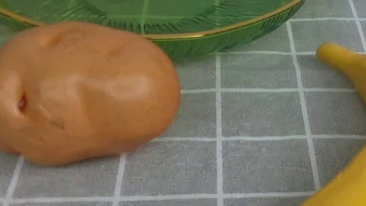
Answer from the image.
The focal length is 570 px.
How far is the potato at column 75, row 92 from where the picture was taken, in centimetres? Maybe 25.7 cm.
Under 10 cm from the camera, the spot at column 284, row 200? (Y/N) N
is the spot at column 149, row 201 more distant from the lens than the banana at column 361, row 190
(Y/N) Y
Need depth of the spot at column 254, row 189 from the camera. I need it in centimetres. Maybe 27.6 cm.
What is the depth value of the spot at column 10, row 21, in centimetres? Close to 34.5 cm.
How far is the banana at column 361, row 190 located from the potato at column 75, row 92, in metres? Roughly 0.128 m.
